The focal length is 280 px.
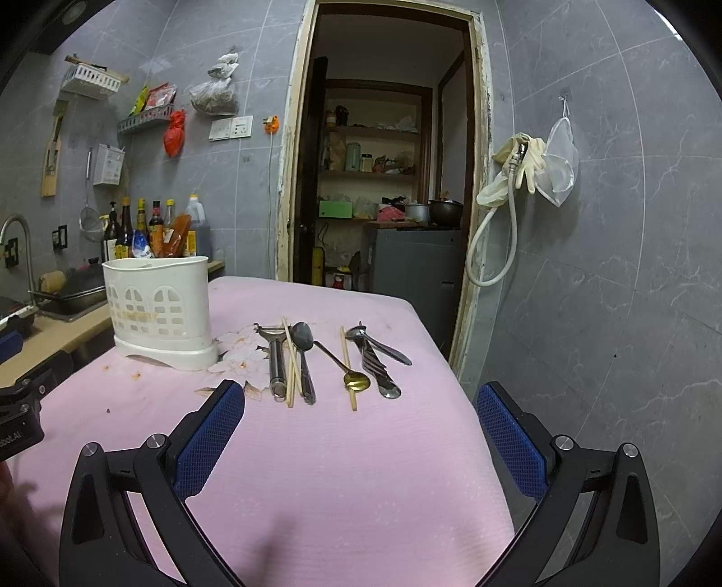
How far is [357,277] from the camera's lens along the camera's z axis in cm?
191.7

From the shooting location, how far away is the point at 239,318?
44.2 centimetres

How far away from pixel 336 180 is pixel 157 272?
2091 millimetres

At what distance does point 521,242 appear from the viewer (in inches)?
33.12

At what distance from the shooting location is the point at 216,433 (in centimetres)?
7.9

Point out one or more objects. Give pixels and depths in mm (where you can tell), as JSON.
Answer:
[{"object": "tiled wall", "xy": [609, 271]}, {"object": "steel peeler", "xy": [276, 361], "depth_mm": 319}, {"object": "dark spoon", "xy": [303, 357], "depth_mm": 349}, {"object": "lone chopstick", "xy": [344, 347], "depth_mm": 378}, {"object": "open doorway", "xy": [384, 181], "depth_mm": 2124}]

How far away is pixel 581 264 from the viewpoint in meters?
0.54

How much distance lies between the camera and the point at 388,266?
134.0 cm

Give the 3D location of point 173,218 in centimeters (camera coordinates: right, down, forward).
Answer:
(-71.9, -32.2, 86.9)

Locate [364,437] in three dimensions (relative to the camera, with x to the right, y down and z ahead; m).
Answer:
(0.005, 0.118, 0.221)

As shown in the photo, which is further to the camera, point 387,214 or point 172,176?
point 387,214

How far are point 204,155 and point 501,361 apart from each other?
137.3 centimetres

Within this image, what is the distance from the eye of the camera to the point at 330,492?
0.16m

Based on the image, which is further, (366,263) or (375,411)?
(366,263)

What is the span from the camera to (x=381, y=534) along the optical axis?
0.13m

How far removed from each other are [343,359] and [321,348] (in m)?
0.04

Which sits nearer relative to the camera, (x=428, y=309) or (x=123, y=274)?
(x=123, y=274)

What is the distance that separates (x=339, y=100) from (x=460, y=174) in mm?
1284
